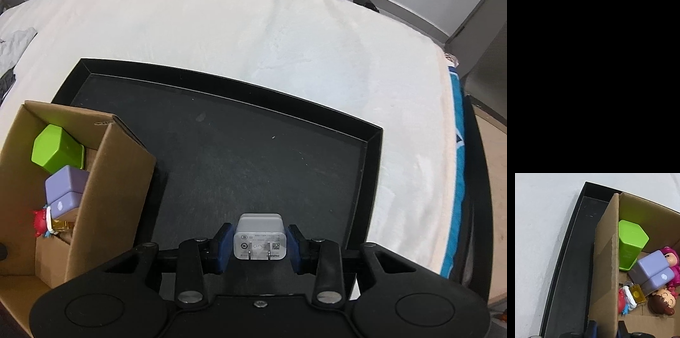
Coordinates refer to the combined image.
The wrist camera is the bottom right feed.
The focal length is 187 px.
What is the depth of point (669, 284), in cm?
24.9
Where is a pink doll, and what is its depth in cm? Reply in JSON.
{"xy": [672, 262], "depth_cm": 25.2}
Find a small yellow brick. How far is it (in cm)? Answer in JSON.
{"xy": [638, 295], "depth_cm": 22.8}
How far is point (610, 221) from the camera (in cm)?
19.2
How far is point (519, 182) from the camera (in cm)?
30.4
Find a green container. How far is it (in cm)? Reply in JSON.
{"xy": [630, 247], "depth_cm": 21.8}
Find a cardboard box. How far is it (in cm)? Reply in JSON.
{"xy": [607, 274], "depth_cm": 16.8}
